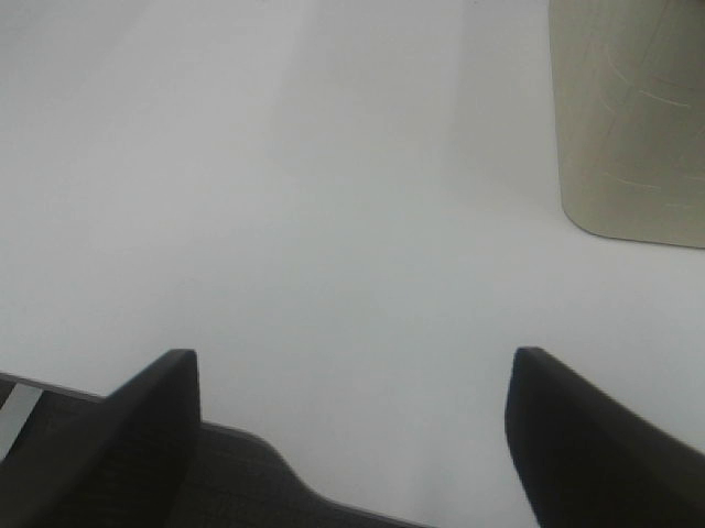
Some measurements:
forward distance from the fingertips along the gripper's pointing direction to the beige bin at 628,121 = 22 centimetres.
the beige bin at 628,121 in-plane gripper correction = Right by 17 centimetres, up by 2 centimetres.
